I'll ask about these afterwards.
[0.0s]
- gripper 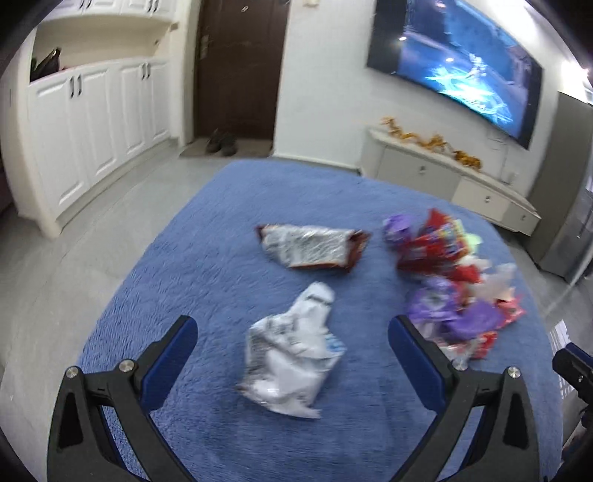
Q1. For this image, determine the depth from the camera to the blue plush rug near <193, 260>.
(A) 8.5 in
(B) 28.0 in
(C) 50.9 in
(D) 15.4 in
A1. (A)

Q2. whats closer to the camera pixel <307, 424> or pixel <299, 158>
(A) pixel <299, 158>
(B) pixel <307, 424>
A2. (B)

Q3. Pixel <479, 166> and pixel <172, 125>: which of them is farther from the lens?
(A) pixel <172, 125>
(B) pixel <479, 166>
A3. (A)

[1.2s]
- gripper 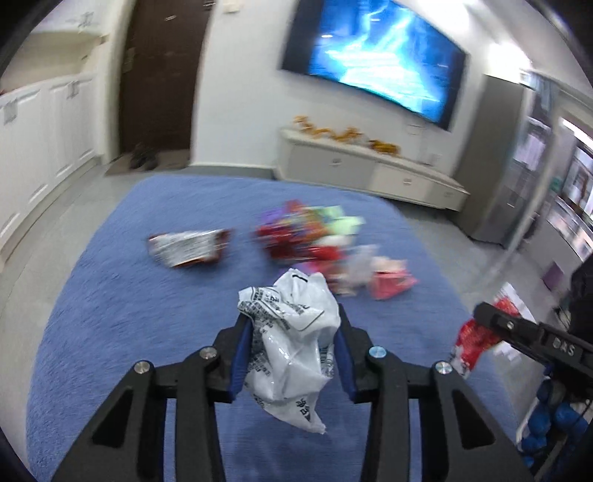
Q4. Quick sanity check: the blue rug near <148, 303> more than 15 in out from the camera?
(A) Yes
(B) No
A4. (B)

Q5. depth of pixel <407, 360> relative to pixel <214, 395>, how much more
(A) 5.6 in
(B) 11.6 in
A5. (A)

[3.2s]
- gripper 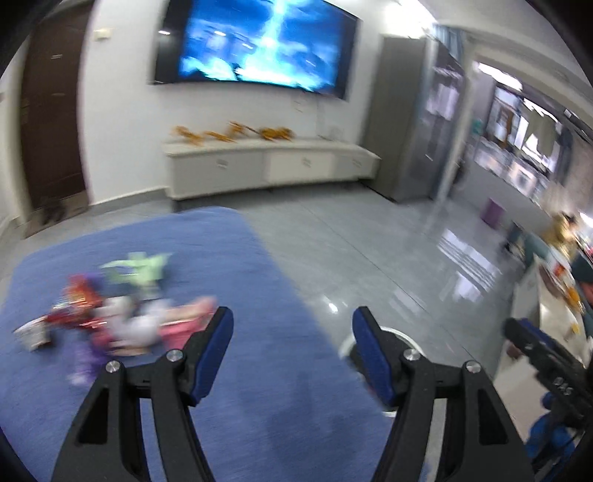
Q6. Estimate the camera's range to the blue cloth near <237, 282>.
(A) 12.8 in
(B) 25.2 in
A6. (A)

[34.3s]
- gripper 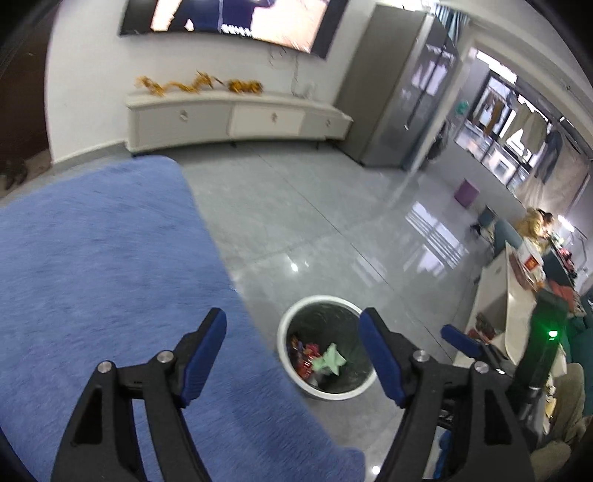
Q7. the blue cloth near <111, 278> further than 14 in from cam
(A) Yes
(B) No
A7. (B)

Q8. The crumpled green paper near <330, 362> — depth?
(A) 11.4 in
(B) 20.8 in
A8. (B)

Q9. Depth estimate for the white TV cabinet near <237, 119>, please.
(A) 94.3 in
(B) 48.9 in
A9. (B)

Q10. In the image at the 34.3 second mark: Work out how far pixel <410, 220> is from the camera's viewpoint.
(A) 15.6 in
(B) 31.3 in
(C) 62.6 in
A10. (C)

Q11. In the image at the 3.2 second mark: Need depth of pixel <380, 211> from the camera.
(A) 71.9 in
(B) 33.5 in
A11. (A)

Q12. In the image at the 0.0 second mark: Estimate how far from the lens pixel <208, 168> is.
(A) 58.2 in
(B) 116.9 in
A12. (A)

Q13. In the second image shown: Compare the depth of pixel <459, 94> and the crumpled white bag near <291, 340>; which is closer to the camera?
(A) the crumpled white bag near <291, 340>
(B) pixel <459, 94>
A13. (A)

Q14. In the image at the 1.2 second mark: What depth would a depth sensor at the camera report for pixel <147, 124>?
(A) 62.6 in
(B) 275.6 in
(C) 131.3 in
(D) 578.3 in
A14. (A)

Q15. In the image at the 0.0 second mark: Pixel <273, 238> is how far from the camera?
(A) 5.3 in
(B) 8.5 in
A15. (B)

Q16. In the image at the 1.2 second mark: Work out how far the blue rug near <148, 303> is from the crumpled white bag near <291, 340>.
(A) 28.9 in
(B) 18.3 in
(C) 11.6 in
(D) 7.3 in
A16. (D)

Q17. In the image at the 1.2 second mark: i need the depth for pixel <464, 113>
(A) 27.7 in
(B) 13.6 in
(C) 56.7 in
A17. (C)

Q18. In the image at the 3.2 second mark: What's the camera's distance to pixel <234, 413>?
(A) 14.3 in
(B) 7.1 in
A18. (B)

